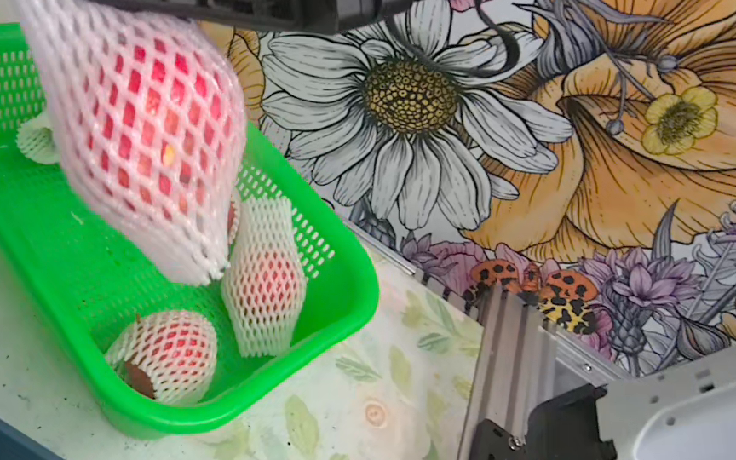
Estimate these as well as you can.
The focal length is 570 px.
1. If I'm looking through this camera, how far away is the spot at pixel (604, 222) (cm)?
It's 69.5 cm away.
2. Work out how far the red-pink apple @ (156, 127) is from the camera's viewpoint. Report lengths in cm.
It's about 19.7 cm away.
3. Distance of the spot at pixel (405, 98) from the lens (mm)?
Estimated at 687 mm.
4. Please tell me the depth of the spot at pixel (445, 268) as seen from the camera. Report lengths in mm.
Roughly 775 mm from the viewpoint.
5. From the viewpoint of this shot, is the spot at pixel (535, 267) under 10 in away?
nope
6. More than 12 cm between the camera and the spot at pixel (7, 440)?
yep
